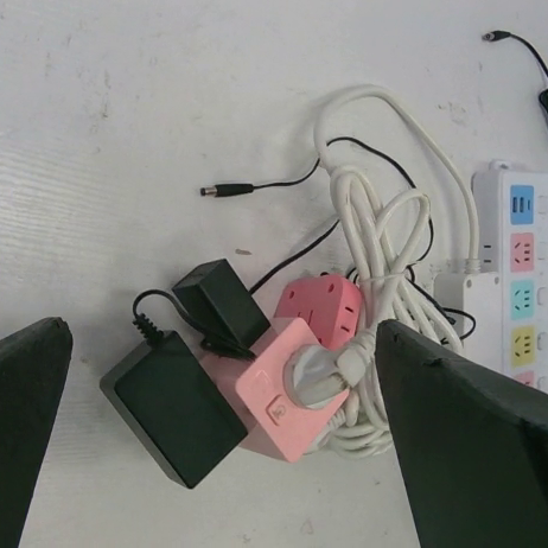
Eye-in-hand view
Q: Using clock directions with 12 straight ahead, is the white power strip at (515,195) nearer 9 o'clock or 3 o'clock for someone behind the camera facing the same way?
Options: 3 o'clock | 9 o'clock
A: 3 o'clock
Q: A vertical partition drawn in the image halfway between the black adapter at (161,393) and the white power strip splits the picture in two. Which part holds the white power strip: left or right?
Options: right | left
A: right
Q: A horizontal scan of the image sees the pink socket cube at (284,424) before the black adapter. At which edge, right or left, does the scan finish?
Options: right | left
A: left
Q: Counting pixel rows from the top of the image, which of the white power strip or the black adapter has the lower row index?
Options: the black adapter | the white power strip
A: the white power strip
